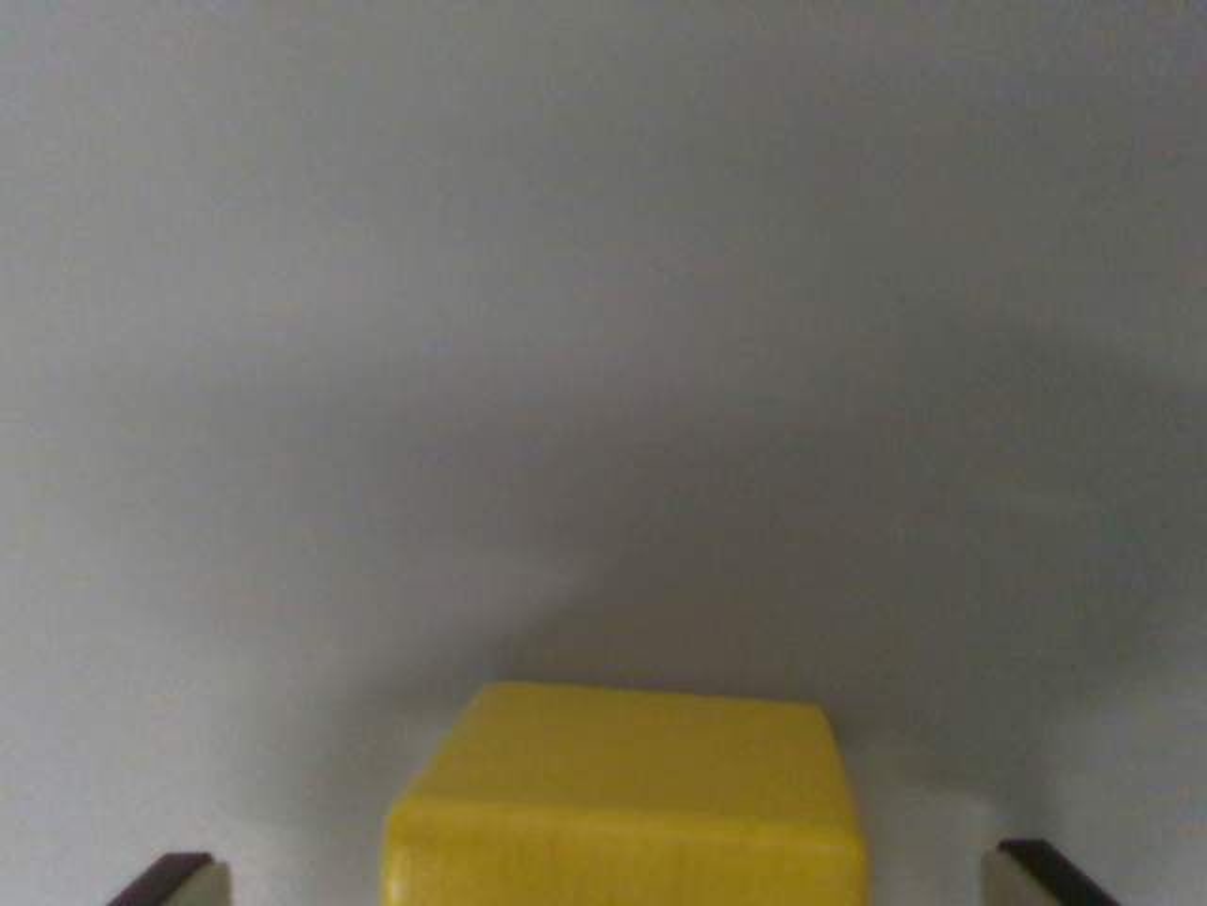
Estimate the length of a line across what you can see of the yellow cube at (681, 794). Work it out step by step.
True span ≈ 4.6 cm
Edge pixels: (406, 794), (847, 794)
Span in the image = 847 - 406 = 441 px
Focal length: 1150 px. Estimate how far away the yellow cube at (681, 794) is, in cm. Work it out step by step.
Depth = focal length * true span / span in the image = 1150 * 4.6 / 441 = 12.0 cm
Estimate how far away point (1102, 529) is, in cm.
14.3
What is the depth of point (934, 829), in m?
0.150
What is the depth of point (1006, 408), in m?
0.141
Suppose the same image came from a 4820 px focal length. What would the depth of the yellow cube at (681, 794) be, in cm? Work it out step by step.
Depth = focal length * true span / span in the image = 4820 * 4.6 / 441 = 50.3 cm
